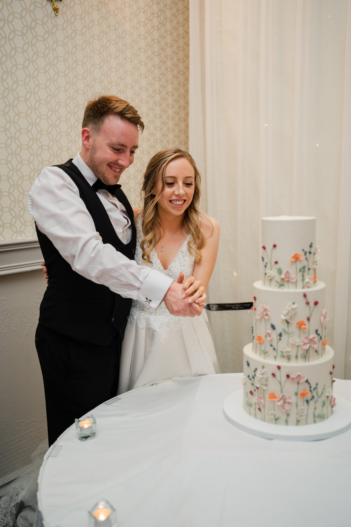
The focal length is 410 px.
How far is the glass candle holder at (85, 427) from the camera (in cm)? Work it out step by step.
Edge pixels: (89, 415), (95, 437)
Physical size: about 7.0 cm
Size in pixels = sqrt((95 - 89)^2 + (437 - 415)^2) = 23 px
Distance from the camera = focal length * physical size / size in pixels = 410 * 7.0 / 23 = 124.8 cm
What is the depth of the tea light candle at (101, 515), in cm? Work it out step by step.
Edge pixels: (92, 513), (111, 513)
Physical size: about 4.1 cm
Size in pixels = 111 - 92 = 19 px
Distance from the camera = focal length * physical size / size in pixels = 410 * 4.1 / 19 = 88.5 cm
